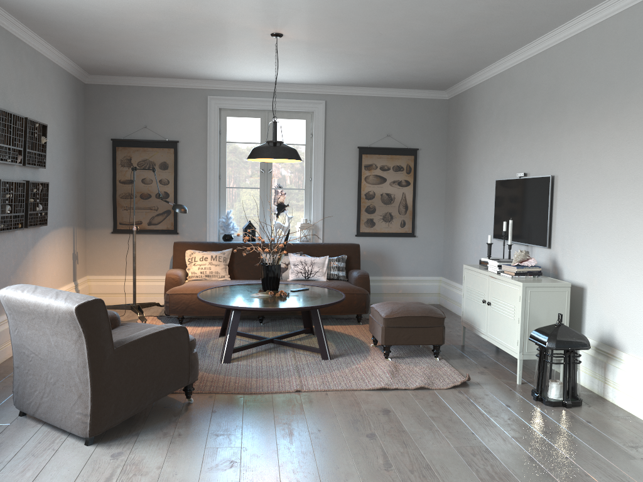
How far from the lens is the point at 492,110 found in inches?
229

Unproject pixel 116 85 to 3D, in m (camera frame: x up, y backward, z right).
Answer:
(1.82, -6.64, -2.45)

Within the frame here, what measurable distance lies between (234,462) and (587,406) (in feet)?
7.78

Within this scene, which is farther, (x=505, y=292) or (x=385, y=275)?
(x=385, y=275)

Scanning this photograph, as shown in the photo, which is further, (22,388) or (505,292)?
(505,292)

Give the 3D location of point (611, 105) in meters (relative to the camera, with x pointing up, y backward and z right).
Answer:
(0.92, -3.89, 2.02)

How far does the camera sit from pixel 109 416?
3015 mm

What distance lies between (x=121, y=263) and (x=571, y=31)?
539 centimetres

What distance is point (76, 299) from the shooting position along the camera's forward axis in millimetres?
2904

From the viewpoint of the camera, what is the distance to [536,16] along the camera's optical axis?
13.7 ft

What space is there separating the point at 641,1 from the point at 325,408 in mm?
3315

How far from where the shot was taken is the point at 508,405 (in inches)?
145

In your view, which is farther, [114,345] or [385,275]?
[385,275]

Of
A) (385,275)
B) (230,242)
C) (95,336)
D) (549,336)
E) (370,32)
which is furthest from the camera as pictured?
(385,275)

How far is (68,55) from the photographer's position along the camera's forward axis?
5.64m

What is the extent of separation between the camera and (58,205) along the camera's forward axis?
18.9 feet

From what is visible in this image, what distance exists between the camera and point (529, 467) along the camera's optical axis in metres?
2.82

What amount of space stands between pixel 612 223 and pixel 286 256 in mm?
3398

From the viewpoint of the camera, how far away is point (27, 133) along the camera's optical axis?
4.79 m

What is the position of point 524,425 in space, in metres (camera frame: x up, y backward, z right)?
(-1.13, -3.36, 1.23)

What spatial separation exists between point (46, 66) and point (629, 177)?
5.15 metres

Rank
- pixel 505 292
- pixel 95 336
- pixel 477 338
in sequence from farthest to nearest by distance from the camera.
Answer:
pixel 477 338 > pixel 505 292 > pixel 95 336

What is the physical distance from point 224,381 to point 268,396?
1.39 ft
